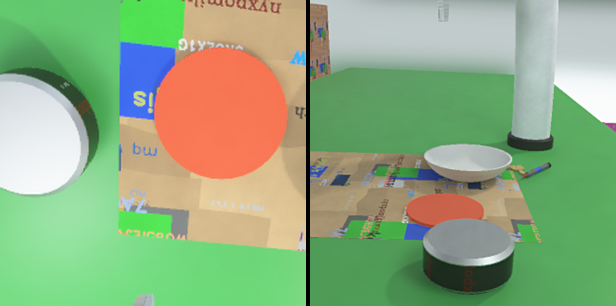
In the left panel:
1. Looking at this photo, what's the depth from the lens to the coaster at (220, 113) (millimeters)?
319mm
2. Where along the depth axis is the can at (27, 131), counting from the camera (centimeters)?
31.4cm
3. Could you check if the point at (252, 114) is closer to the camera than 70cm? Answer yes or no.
Yes
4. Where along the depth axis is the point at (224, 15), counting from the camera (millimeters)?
302mm
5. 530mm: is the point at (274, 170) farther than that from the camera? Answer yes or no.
No
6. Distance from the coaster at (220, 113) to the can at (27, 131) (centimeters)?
12.9cm
